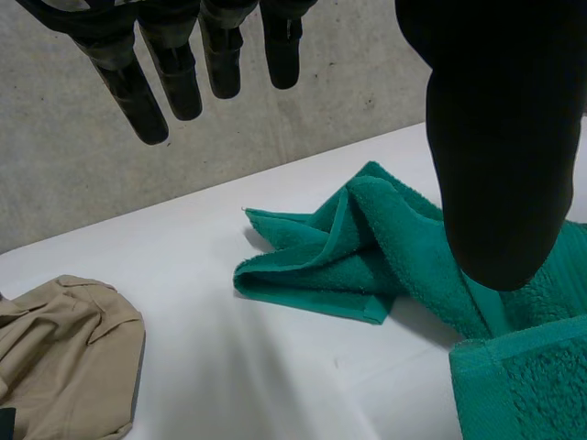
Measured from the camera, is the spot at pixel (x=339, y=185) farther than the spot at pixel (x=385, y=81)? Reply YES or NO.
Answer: NO
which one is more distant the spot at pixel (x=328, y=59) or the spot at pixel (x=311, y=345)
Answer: The spot at pixel (x=328, y=59)
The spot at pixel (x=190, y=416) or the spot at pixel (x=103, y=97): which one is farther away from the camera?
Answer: The spot at pixel (x=103, y=97)
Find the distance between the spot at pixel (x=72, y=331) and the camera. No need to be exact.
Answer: ~310 millimetres
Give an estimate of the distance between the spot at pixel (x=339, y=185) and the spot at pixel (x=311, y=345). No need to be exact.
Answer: ~337 millimetres
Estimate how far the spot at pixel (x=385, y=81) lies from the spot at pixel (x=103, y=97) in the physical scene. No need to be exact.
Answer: ~549 millimetres
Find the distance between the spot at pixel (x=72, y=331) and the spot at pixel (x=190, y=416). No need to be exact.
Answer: ~143 millimetres
